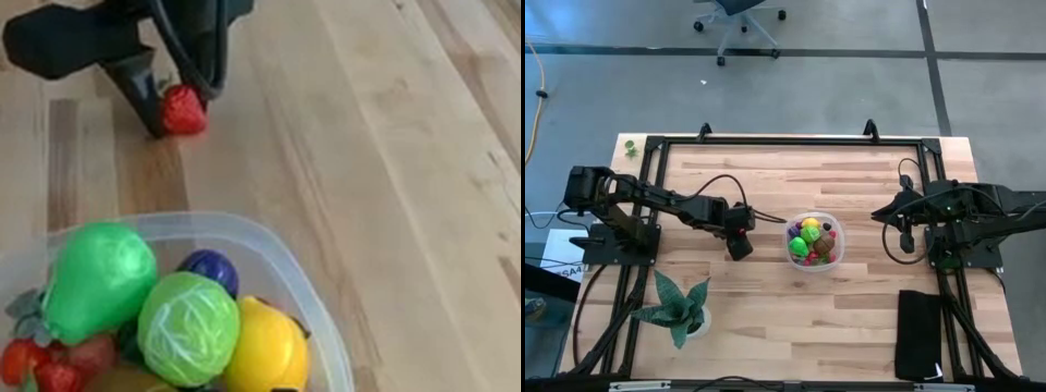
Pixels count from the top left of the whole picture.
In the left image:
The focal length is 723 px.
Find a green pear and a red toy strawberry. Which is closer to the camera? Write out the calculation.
Green pear: pixel (97, 279), depth ≈ 34.4 cm
Red toy strawberry: pixel (179, 107), depth ≈ 49.6 cm
Comparison: 34.4 < 49.6
Answer: green pear
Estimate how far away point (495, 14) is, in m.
0.638
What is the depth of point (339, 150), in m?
0.511
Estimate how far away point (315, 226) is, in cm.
46.2
